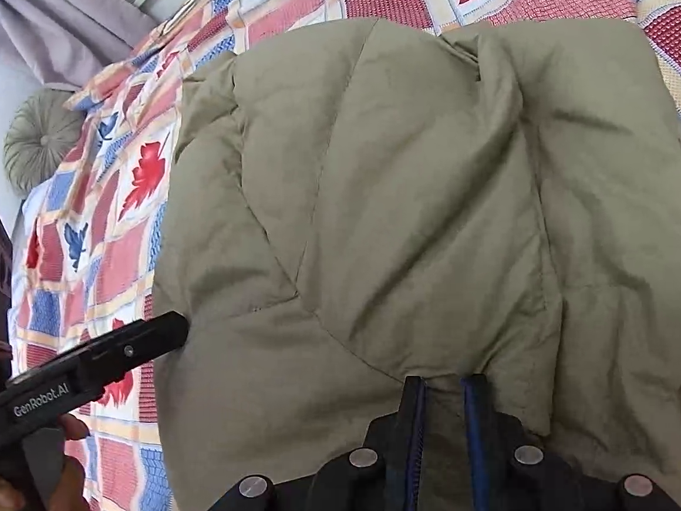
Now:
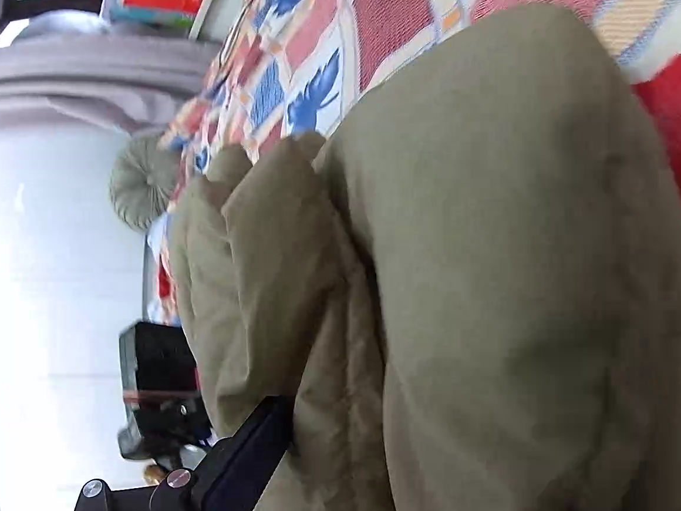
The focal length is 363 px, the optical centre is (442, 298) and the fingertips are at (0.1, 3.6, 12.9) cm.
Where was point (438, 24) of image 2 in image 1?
[437, 30]
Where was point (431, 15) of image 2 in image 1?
[429, 23]
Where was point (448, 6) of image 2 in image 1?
[446, 20]
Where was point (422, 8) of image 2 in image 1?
[420, 17]
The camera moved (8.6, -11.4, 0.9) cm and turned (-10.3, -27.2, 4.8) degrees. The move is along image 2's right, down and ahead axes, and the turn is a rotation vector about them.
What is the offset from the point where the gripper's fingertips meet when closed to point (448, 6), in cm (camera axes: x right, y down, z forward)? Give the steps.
In image 1: (446, 20)
Lens distortion: significant, but it mostly cancels in the depth
With the camera's turn undone = (446, 20) rotated by (10.3, 27.2, -4.8) degrees = (617, -157)
Shift in x = 617 - 448 = 169 px
Pixels from centre = 617 - 442 = 175 px
Depth = (focal length * move right - pixels from centre * move ahead) / shift = (363 * 8.6 - 175 * 0.9) / 169 = (3121.8 - 157.5) / 169 = 2964.3 / 169 = 17.5 cm
Right of the camera ≈ 0.4 cm
Down from the camera ≈ -18.7 cm
Offset = (right, down, depth) - fingertips = (0.4, -18.7, 17.5) - (0.1, 3.6, 12.9) = (0.3, -22.3, 4.6) cm
Would closing now pinch that exact spot? no
